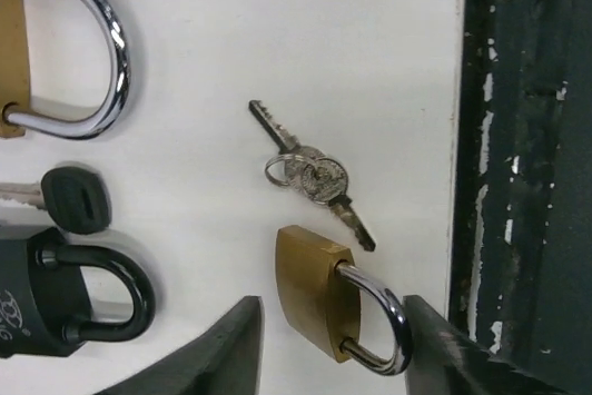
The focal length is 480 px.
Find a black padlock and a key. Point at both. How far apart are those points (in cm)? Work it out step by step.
Black padlock: pixel (6, 276), depth: about 17.9 cm
Key: pixel (70, 195), depth: about 17.9 cm
Gap across the image: about 3.9 cm
Depth gap = 17.9 - 17.9 = 0.0 cm
Total distance = sqrt(gap across the image^2 + depth gap^2) = sqrt(3.9^2 + 0.0^2) = 3.9 cm
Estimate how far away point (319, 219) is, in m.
0.160
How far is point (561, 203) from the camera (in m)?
0.135
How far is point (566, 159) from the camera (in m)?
0.131
